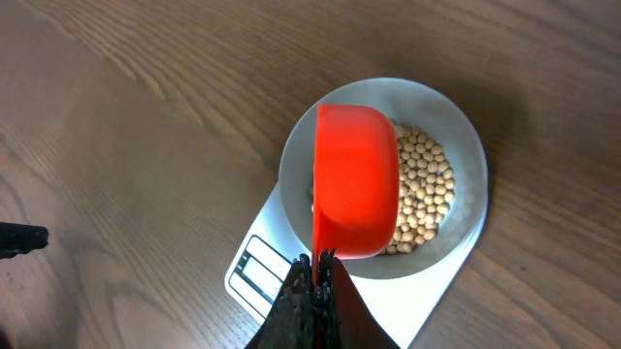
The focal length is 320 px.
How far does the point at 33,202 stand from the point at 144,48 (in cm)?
26.2

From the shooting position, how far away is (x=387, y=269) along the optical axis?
0.594ft

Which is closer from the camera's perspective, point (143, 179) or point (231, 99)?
point (231, 99)

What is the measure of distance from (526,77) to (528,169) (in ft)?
0.235

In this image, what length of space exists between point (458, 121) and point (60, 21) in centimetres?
59.3

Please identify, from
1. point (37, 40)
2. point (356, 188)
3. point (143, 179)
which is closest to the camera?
point (356, 188)

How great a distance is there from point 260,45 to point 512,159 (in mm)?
259

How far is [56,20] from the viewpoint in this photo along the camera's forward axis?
0.485m

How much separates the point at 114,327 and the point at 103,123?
0.811ft

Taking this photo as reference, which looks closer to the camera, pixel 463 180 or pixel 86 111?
pixel 463 180

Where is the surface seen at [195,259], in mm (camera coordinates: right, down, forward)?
(-114, 88, 318)

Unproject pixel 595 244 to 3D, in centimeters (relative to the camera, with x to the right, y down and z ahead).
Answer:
(19.1, 4.8, 20.7)

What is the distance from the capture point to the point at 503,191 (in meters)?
0.231

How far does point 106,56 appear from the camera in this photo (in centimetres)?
42.6

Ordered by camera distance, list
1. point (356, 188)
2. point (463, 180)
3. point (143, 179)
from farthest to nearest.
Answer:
point (143, 179), point (463, 180), point (356, 188)

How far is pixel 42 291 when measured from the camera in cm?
39.3

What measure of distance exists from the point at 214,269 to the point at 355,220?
0.248 metres

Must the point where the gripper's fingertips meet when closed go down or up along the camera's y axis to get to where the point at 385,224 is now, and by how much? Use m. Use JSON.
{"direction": "up", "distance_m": 0.018}

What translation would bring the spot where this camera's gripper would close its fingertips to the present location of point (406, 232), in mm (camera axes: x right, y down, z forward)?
(64, 4, 109)

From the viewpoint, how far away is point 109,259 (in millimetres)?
361

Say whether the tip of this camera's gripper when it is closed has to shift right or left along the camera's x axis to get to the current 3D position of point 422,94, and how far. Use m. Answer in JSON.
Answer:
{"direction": "right", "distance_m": 0.067}

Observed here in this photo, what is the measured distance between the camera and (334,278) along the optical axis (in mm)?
76

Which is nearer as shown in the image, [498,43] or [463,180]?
[463,180]

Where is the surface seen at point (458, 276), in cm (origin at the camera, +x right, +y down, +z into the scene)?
(11.2, 7.7, 23.2)

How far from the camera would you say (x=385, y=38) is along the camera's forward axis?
285 millimetres

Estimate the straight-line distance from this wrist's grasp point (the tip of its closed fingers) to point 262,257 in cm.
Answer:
18.3

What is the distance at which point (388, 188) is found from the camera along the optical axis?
10.2 centimetres
